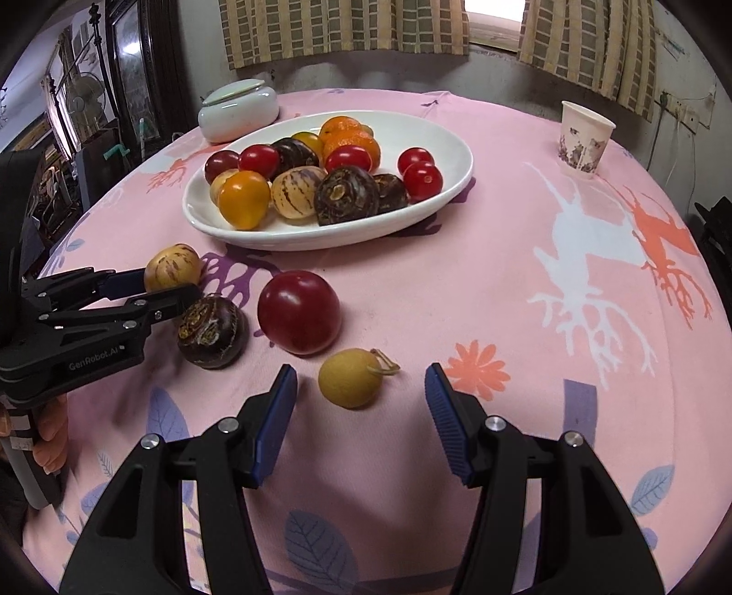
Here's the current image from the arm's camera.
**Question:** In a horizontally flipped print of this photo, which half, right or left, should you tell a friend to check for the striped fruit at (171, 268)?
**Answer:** right

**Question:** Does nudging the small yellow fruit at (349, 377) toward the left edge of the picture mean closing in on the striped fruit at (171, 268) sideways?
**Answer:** yes

